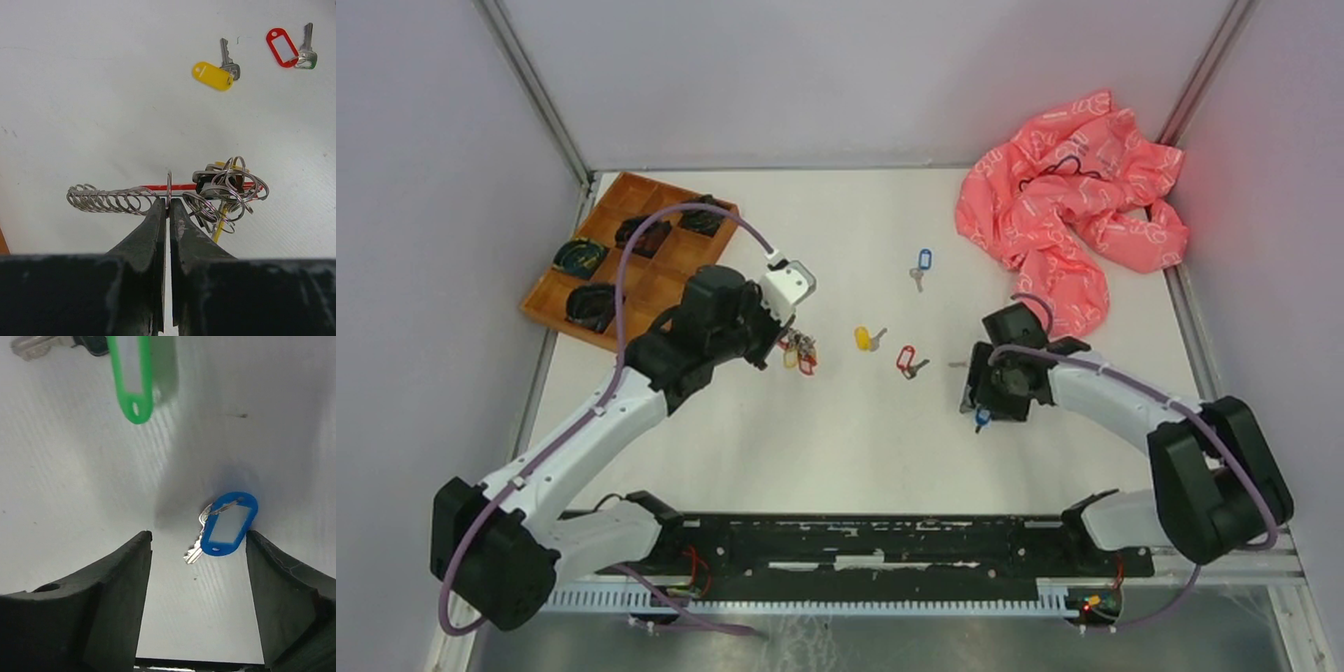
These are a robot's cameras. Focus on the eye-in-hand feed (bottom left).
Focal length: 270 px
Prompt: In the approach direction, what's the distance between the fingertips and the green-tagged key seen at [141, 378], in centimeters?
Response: 1.8 centimeters

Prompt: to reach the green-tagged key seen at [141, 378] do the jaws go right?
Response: No

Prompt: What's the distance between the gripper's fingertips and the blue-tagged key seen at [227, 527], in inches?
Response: 0.6 inches

